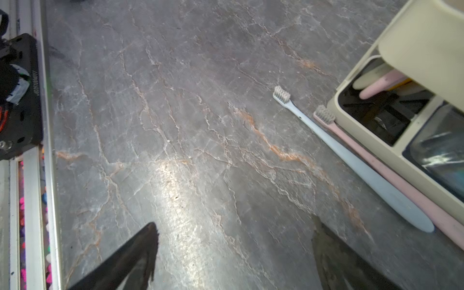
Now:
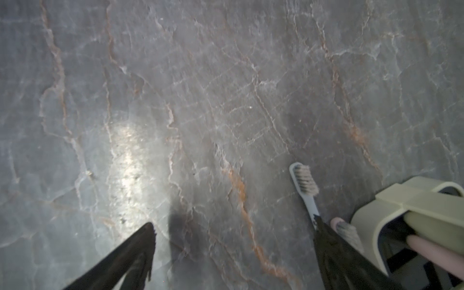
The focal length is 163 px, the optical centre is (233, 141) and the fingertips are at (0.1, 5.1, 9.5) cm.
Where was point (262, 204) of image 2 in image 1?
[265, 121]
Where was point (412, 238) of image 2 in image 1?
[361, 93]
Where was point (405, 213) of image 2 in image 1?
[352, 83]
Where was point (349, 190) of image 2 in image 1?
[317, 94]
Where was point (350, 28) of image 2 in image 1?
[279, 17]
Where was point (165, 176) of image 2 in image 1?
[206, 128]
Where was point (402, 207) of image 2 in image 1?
[346, 81]
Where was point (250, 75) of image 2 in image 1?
[233, 63]
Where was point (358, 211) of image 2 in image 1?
[328, 102]
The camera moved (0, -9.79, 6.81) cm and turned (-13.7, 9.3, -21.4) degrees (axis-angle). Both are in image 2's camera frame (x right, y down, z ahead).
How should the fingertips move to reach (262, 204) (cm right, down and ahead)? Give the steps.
In image 1: (265, 121)
Lens distortion: small
Without the rotation = (265, 121) rotated by (13.7, -9.3, 21.4) degrees = (252, 90)
Disparity in y = 90 − 204 = -114 px
Pixels from centre = 90 − 141 = -51 px
Depth = (focal length × move down − pixels from centre × move ahead) / disparity = (163 × (-9.79) − (-51) × 6.81) / (-114) = (-1595.77 − (-347.31)) / (-114) = -1248.46 / (-114) = 11.0 cm
Right of the camera ≈ 2.0 cm
Down from the camera ≈ 4.0 cm
Offset = (right, down, depth) − fingertips = (2.0, 4.0, 11.0) − (0.1, 5.1, 9.5) = (1.9, -1.1, 1.5) cm
Is that point where the fingertips would close? no
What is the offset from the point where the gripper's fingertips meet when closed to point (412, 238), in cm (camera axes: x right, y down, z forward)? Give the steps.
In image 1: (361, 93)
Lens distortion: small
Without the rotation = (361, 93) rotated by (13.7, -9.3, 21.4) degrees = (344, 101)
Disparity in y = 101 − 238 = -137 px
Pixels from centre = 101 − 141 = -40 px
Depth = (focal length × move down − pixels from centre × move ahead) / disparity = (163 × (-9.79) − (-40) × 6.81) / (-137) = (-1595.77 − (-272.4)) / (-137) = -1323.37 / (-137) = 9.7 cm
Right of the camera ≈ 10.8 cm
Down from the camera ≈ 5.5 cm
Offset = (right, down, depth) − fingertips = (10.8, 5.5, 9.7) − (0.1, 5.1, 9.5) = (10.7, 0.4, 0.2) cm
Is that point where the fingertips would close? no
